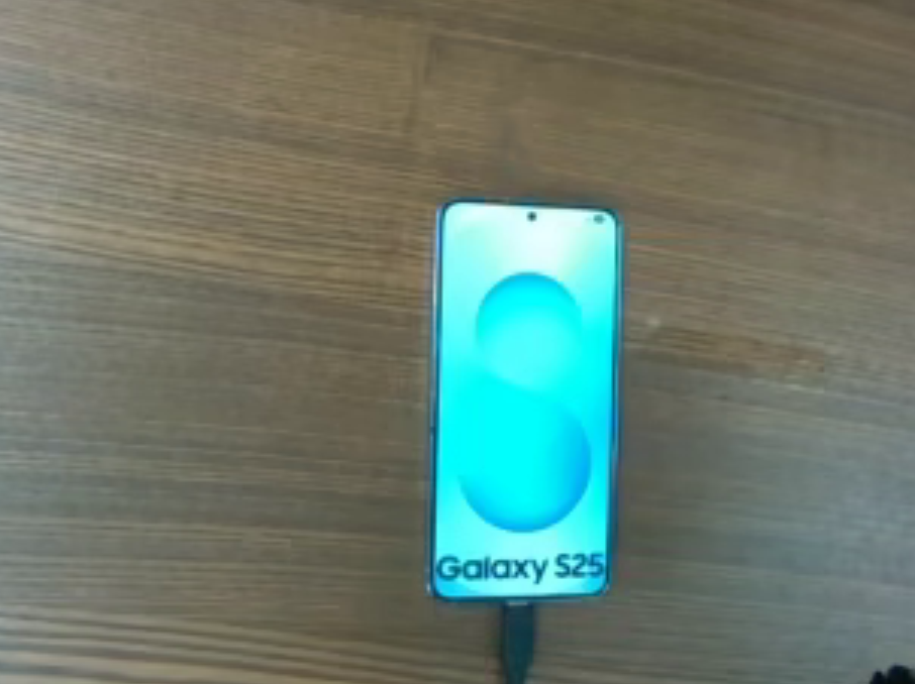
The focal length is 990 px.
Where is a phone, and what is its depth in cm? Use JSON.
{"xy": [528, 255], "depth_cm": 35.7}
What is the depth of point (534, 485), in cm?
36.0
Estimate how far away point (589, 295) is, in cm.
36.3
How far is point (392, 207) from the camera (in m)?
0.353
